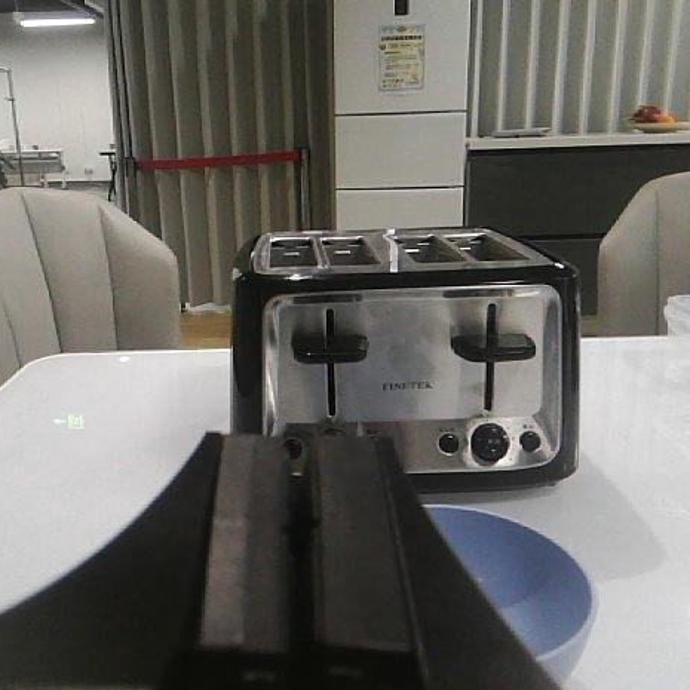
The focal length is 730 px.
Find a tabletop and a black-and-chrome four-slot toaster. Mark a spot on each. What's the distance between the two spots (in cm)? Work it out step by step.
Tabletop: at (48, 491), depth ≈ 57.9 cm
Black-and-chrome four-slot toaster: at (405, 358), depth ≈ 52.2 cm
Offset in the image plane ≈ 29.6 cm
Depth offset = 57.9 − 52.2 = 5.7 cm
Total distance = √(offset in the image plane² + depth offset²) = √(29.6² + 5.7²) = 30.1 cm
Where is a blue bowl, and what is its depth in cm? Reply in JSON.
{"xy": [521, 586], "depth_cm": 40.1}
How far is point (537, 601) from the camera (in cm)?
38.9
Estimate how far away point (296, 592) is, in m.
0.082
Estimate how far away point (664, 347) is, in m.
0.893
